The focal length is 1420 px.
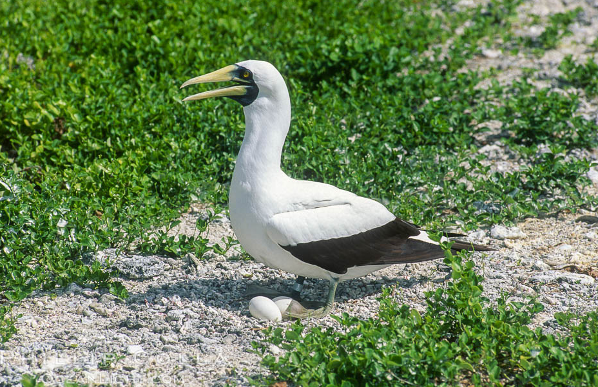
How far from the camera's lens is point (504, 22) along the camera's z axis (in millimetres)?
18808

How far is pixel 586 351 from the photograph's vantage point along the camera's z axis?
7.44m

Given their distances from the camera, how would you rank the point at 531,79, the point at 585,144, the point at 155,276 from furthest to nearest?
1. the point at 531,79
2. the point at 585,144
3. the point at 155,276

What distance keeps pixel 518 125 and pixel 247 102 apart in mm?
5192

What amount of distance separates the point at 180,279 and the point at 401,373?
2958mm

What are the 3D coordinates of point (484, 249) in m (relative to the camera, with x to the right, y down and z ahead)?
(1.26, 0.38, 9.60)

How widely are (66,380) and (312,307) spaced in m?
2.22

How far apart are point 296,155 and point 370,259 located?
11.7ft

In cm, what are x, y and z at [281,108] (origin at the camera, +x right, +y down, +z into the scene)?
(-11, -54, 906)

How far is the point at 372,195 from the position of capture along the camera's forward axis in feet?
39.1

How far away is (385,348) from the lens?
7.14 meters

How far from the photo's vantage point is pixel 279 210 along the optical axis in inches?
341

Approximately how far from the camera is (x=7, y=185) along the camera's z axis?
1047 cm

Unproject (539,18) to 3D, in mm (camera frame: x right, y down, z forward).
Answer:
(3236, -2348, 19007)

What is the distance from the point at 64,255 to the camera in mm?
9756

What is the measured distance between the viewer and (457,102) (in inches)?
577

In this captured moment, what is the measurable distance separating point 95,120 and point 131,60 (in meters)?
2.79

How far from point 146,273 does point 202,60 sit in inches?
216

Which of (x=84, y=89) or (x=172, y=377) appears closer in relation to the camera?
(x=172, y=377)

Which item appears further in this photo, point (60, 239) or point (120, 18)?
point (120, 18)

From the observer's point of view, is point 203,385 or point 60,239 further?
point 60,239

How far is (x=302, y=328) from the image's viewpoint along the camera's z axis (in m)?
7.63

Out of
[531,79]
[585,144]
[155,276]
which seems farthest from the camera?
[531,79]
